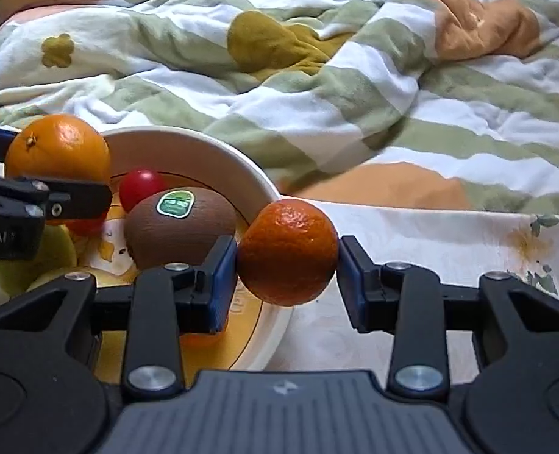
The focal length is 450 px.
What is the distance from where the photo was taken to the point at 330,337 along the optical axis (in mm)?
238

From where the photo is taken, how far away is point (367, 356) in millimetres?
230

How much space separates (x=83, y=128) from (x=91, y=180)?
2.7 centimetres

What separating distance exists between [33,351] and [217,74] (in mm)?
602

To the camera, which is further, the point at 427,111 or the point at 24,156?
the point at 427,111

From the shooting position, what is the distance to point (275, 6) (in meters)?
0.700

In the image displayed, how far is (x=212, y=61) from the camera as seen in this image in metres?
0.611

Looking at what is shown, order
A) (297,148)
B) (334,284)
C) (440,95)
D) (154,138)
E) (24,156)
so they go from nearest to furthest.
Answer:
(24,156) < (334,284) < (154,138) < (297,148) < (440,95)

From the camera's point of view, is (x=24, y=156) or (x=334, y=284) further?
(x=334, y=284)

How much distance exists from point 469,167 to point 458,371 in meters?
0.323

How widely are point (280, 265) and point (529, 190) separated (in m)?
0.405

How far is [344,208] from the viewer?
299 mm

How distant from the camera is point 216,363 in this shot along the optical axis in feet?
0.729

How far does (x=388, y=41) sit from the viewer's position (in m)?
0.559

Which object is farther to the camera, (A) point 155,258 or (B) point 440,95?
(B) point 440,95

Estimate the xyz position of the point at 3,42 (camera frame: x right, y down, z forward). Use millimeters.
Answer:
(-491, -300, 644)

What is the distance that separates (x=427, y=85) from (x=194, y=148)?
0.445m

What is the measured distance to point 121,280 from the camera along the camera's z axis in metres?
0.251

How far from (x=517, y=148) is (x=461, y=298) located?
0.488 meters

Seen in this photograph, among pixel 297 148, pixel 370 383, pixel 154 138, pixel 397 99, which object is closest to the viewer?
pixel 370 383

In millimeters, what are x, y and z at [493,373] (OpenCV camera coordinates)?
(31, 23, 60)

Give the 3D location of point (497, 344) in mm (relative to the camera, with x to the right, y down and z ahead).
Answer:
(39, 23, 74)

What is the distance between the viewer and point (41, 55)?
2.032ft
